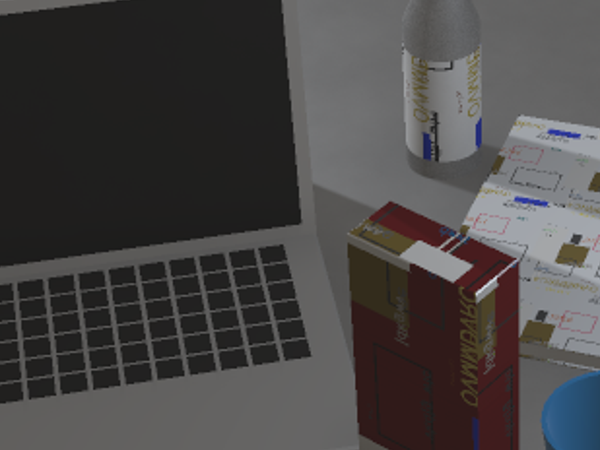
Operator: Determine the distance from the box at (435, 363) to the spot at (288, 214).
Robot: 0.27 m
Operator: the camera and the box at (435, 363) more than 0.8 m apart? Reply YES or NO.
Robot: YES
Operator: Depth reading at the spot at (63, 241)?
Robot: 1.47 m
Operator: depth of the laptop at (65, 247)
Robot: 1.47 m
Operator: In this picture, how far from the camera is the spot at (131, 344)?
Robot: 1.42 m
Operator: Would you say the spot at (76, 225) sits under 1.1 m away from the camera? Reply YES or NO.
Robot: NO
